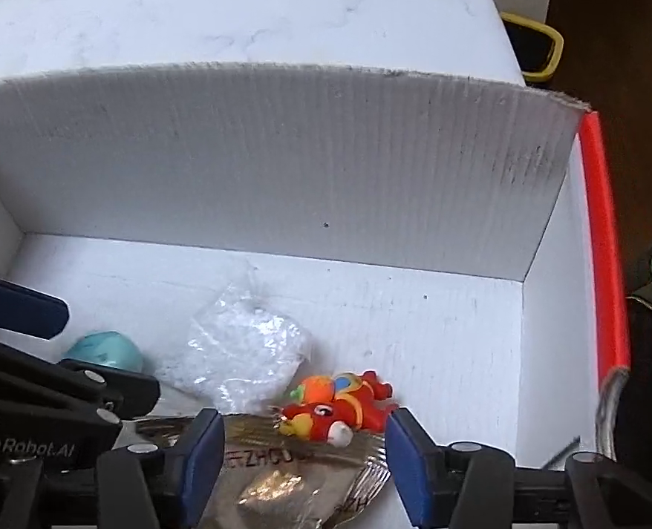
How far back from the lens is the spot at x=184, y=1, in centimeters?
41.7 cm

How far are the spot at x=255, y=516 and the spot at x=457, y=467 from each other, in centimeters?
9.8 cm

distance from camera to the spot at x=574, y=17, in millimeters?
1664 mm

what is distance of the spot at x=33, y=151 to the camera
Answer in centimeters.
22.9 cm

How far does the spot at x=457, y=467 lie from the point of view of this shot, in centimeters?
9.8 cm

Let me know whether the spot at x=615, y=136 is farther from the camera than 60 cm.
Yes

